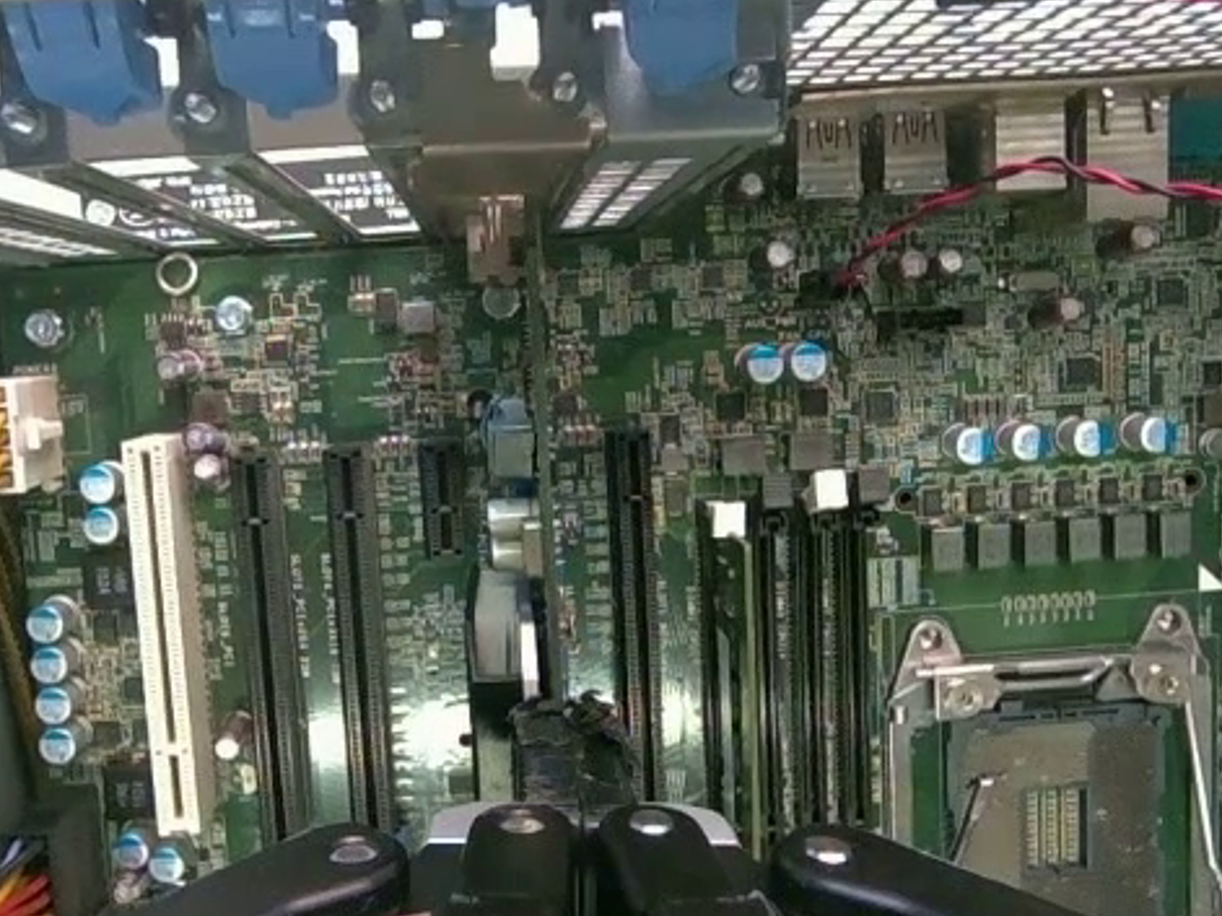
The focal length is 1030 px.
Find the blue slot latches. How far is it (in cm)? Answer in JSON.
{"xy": [76, 48], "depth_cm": 10.0}
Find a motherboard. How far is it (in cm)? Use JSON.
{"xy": [725, 465], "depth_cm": 22.5}
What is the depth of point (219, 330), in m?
0.223
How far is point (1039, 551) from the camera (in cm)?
22.8
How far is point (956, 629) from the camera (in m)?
0.231
